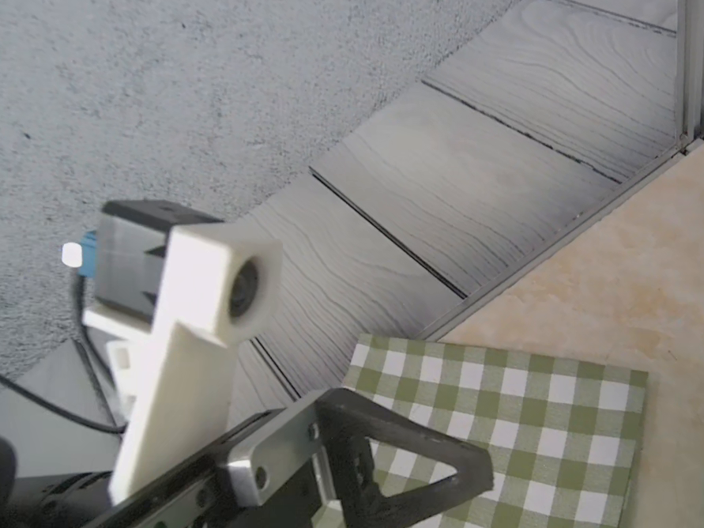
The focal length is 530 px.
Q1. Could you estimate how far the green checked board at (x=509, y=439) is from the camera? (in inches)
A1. ~18.2 in

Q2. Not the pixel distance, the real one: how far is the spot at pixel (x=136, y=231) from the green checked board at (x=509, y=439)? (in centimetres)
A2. ~39.0 cm

